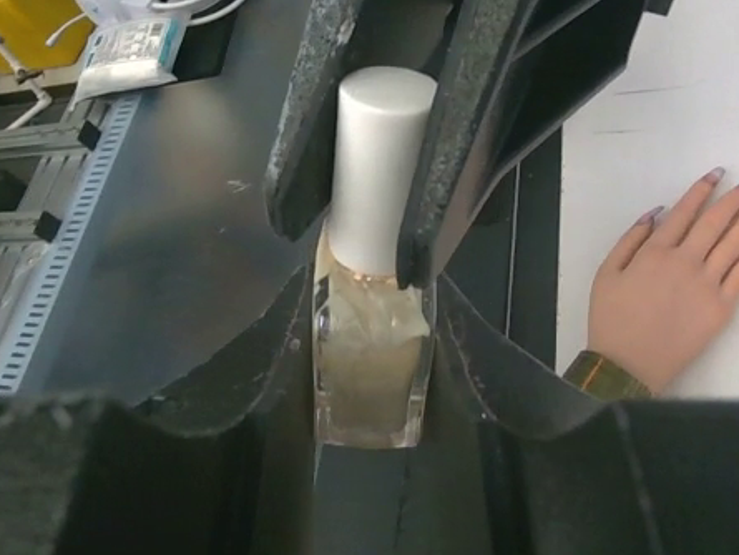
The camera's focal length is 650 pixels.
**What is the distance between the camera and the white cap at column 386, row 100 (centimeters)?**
9.4 centimeters.

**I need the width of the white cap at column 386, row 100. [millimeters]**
12 millimeters.

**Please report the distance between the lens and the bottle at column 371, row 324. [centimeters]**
10.6 centimeters.

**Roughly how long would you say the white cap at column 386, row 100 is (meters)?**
0.033 meters.

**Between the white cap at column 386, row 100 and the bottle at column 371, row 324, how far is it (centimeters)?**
3.7 centimeters.

